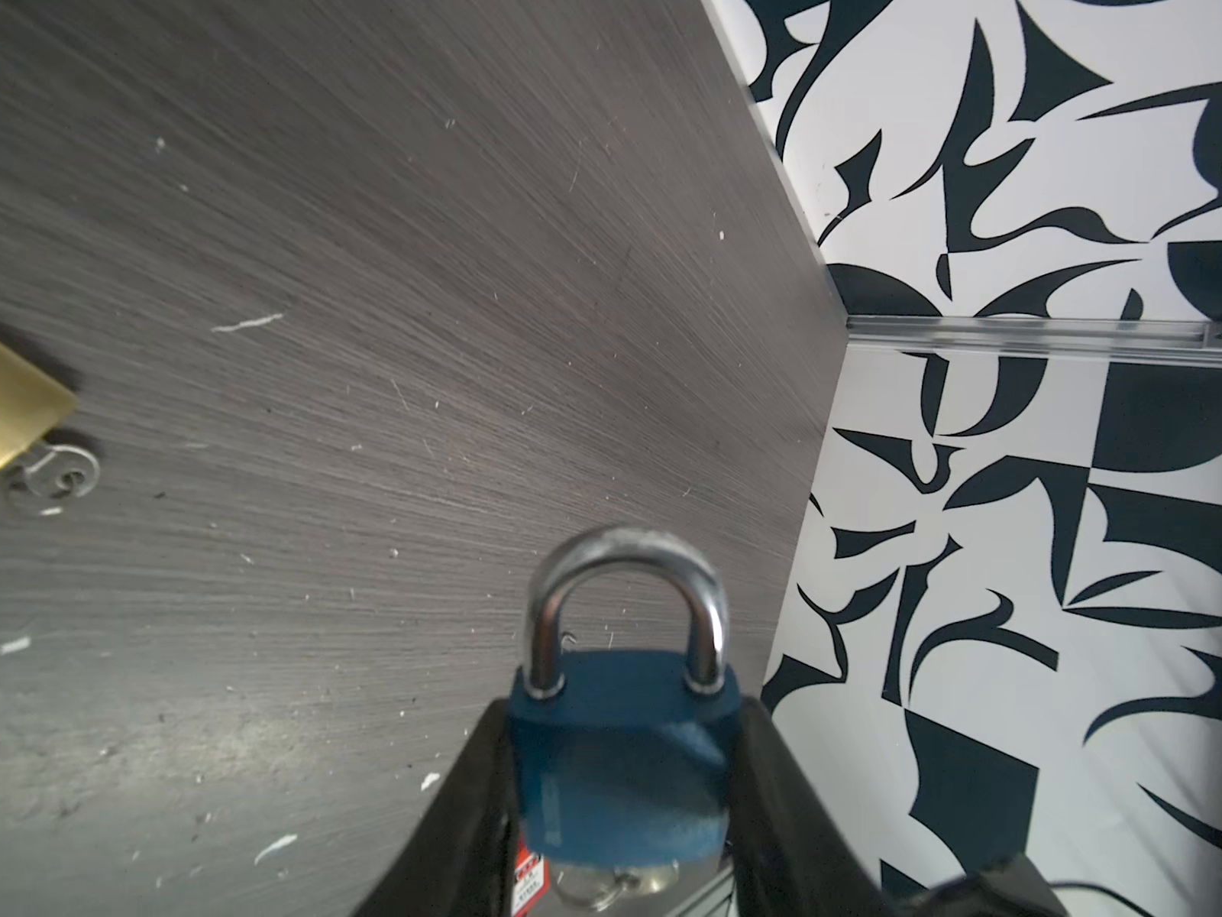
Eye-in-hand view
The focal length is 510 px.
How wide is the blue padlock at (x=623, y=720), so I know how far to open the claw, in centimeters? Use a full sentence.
Side to side, the width of the blue padlock at (x=623, y=720) is about 3.7 cm.
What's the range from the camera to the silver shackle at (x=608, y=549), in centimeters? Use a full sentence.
Seen from the camera, the silver shackle at (x=608, y=549) lies at a depth of 7.3 cm.
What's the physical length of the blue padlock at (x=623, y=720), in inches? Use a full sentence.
Tip to tip, the blue padlock at (x=623, y=720) measures about 2.2 in.
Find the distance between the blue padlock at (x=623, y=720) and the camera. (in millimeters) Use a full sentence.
In camera coordinates, the blue padlock at (x=623, y=720) has a depth of 80 mm.
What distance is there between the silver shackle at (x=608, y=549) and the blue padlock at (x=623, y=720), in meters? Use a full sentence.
distance from the silver shackle at (x=608, y=549) to the blue padlock at (x=623, y=720) is roughly 0.027 m
